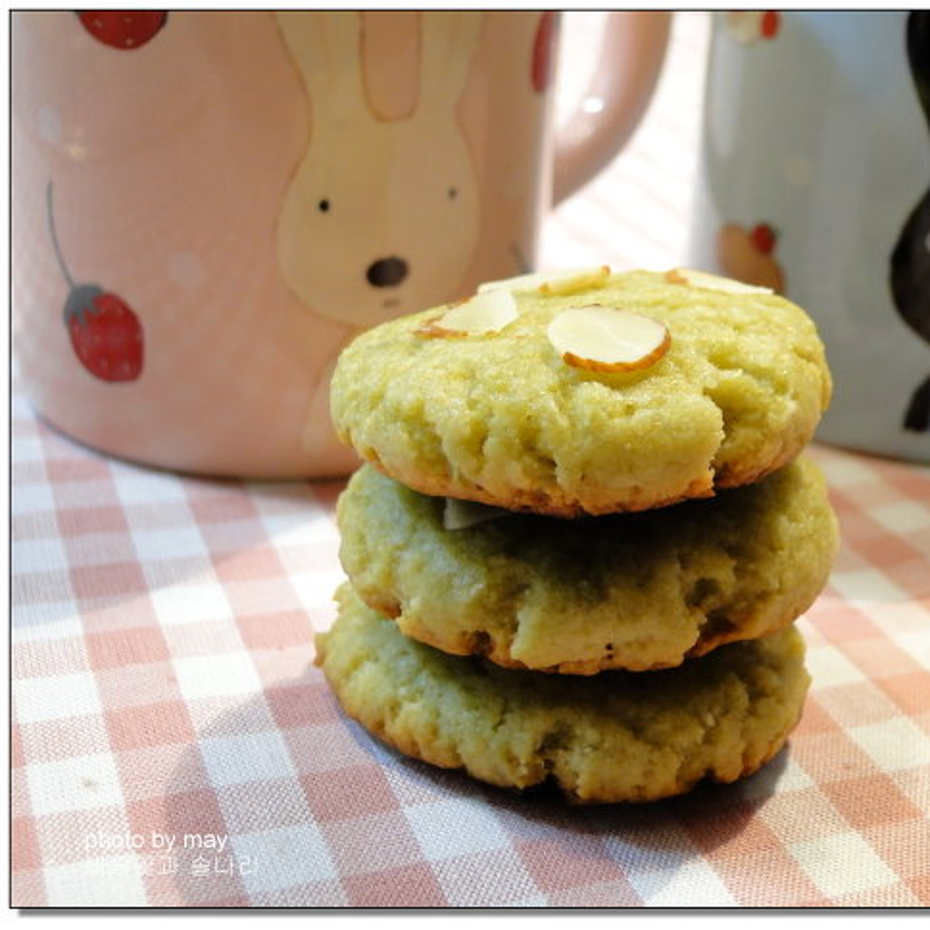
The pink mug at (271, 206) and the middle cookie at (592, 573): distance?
Estimated: 88 millimeters.

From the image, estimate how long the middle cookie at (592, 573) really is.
Around 54 millimeters long.

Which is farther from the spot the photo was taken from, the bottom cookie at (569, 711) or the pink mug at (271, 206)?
That would be the pink mug.

